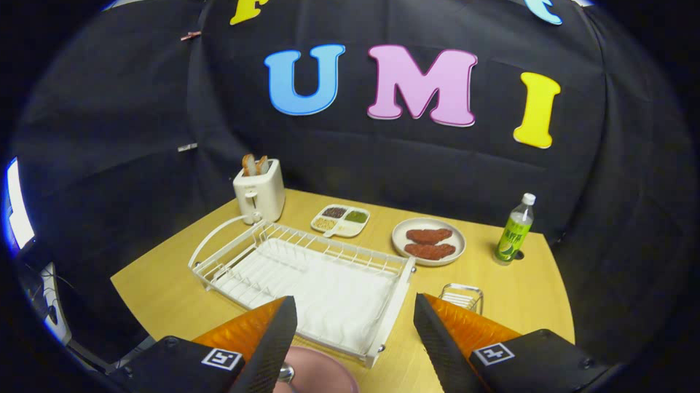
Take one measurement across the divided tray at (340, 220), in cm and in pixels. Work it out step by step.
Real span ≈ 16.3 cm
Opposite edges: (312, 219), (367, 221)
Span in the image = √((367 − 312)² + (221 − 219)²) = 55 px
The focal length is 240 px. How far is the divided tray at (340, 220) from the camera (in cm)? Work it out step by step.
Distance = focal length × real span / span in the image = 240 × 16.3 / 55 = 71.1 cm
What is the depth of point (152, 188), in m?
0.746
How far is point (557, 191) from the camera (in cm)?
66.9
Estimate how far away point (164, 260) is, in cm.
49.1
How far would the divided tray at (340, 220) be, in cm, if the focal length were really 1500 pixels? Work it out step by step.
Distance = focal length × real span / span in the image = 1500 × 16.3 / 55 = 444.5 cm
